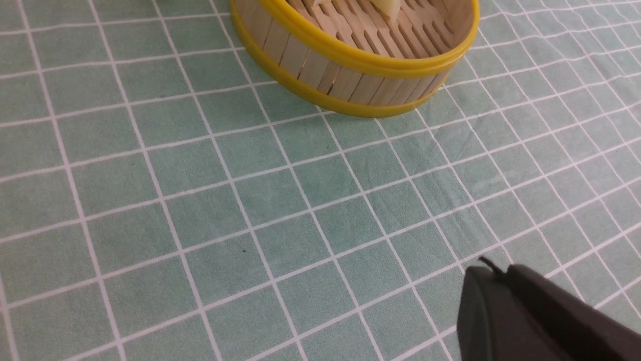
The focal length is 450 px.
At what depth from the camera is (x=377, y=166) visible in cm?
37.5

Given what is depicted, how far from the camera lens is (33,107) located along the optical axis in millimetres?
304

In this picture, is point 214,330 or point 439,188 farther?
point 439,188

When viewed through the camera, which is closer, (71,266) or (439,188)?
(71,266)

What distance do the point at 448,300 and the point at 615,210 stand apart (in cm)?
23.1

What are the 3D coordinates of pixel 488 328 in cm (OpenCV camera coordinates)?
(3.3, 2.9, 9.2)

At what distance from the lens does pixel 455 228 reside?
0.369 metres

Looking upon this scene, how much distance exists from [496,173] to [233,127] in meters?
0.241

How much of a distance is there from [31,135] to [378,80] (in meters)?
0.247

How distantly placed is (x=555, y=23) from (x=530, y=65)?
4.70 inches

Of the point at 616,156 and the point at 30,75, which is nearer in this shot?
the point at 30,75

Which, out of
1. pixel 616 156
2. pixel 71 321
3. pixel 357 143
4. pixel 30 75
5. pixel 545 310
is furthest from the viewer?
pixel 616 156

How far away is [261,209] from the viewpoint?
32.2 cm

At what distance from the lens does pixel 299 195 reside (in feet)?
1.104

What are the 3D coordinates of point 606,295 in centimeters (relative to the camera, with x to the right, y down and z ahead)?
(24.2, 9.3, 38.7)

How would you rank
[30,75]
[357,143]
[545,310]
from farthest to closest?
[357,143] > [30,75] > [545,310]

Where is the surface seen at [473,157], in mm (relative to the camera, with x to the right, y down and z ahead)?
(139, -27, 418)

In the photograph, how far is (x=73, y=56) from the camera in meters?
0.332

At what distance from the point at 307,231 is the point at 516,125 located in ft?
0.874

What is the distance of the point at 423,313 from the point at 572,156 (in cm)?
26.2

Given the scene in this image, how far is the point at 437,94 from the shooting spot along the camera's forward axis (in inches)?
17.49

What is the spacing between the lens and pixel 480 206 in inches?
15.35

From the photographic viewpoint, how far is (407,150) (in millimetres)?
394
